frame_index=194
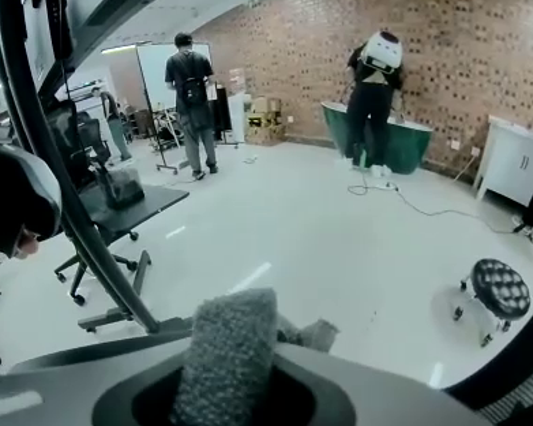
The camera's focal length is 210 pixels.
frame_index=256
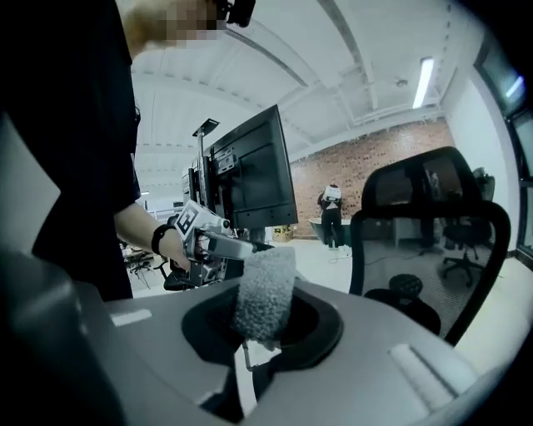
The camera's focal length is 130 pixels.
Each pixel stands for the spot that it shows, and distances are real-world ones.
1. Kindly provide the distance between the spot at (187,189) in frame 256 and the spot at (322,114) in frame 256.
9.5 feet
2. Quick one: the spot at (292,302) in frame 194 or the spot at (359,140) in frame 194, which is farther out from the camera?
The spot at (359,140) in frame 194
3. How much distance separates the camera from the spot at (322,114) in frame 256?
7.0 feet
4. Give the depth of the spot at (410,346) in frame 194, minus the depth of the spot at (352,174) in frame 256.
-6.4 feet
